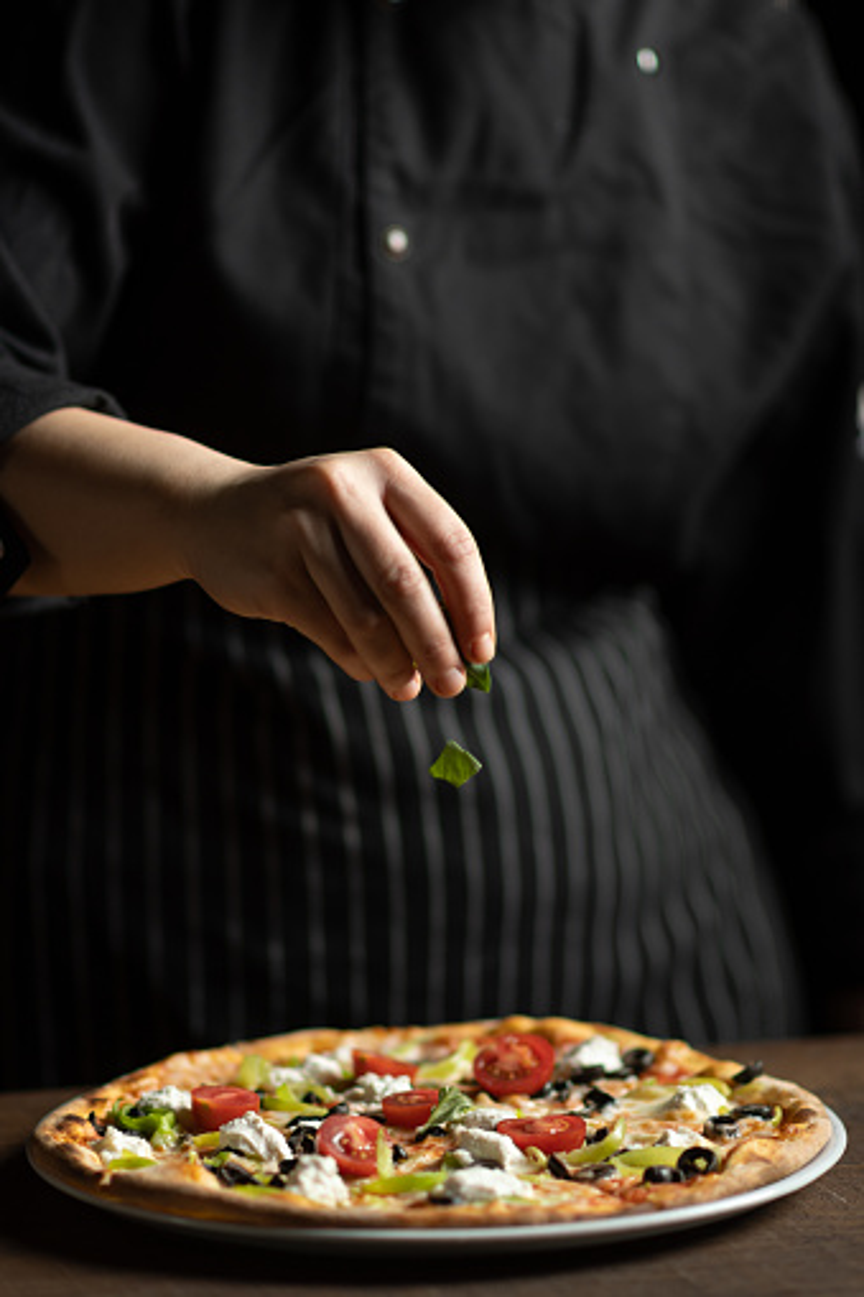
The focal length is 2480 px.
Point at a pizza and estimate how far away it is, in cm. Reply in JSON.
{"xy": [434, 1125], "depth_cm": 105.4}
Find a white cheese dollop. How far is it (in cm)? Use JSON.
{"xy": [485, 1186], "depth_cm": 94.4}
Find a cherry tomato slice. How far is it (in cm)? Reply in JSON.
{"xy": [546, 1132], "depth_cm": 101.7}
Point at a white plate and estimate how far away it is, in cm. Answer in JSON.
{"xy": [480, 1239], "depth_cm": 90.5}
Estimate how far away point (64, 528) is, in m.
1.19
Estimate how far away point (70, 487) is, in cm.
116.9
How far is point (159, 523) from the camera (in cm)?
111.7
